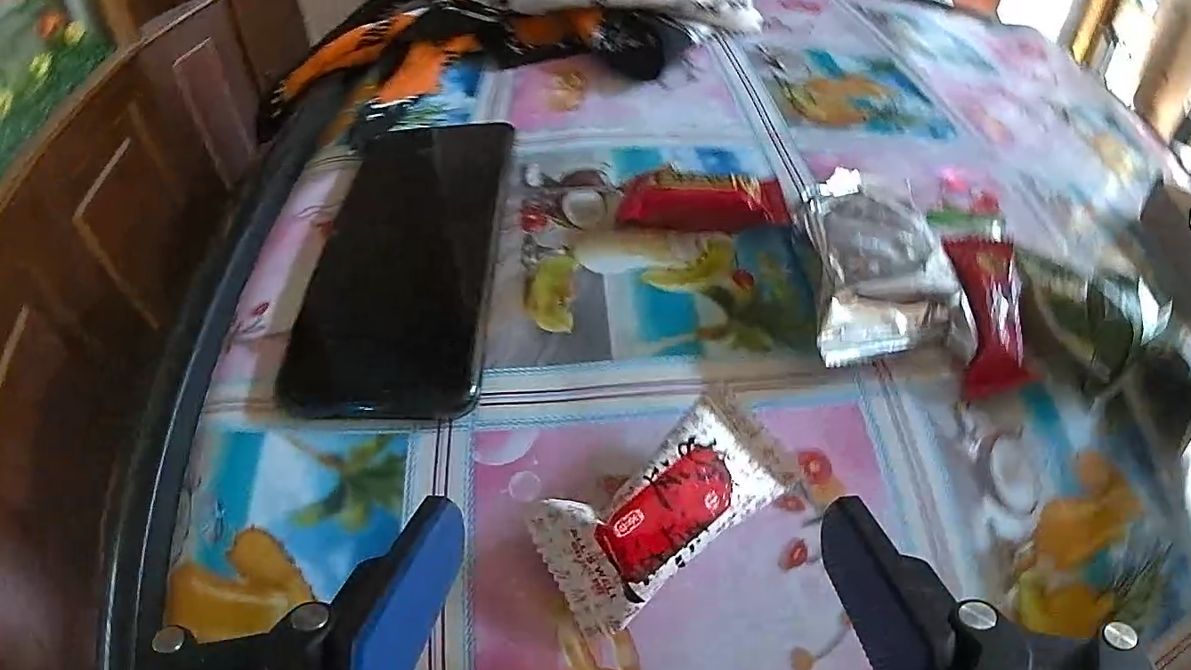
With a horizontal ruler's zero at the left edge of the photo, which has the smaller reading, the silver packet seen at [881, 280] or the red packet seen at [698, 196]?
the red packet
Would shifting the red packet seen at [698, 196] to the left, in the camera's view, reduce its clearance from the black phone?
yes
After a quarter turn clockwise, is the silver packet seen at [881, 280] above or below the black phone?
below
